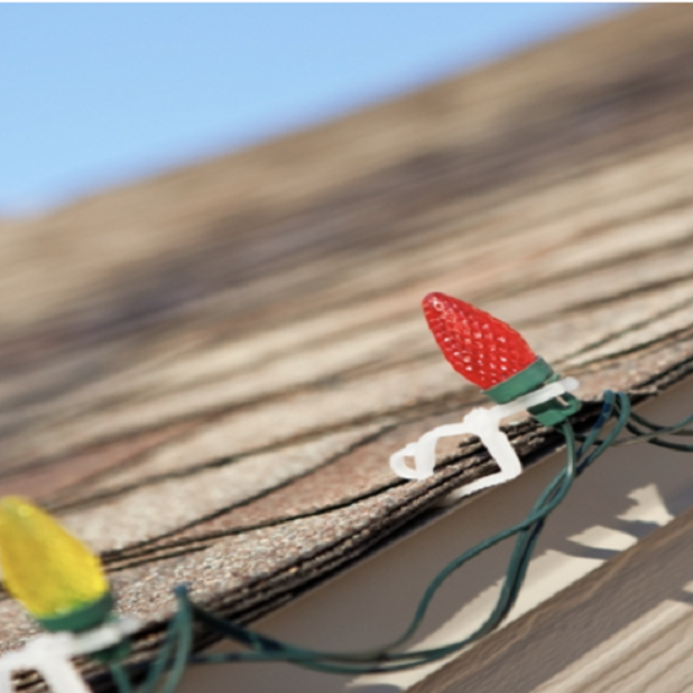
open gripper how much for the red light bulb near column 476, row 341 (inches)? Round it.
1 in
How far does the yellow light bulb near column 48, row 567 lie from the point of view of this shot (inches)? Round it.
15 in
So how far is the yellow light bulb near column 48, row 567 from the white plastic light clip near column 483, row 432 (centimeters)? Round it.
17 cm
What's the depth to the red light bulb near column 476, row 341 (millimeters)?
475 mm
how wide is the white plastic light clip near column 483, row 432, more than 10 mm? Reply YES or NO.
YES
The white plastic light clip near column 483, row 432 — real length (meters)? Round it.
0.08 m
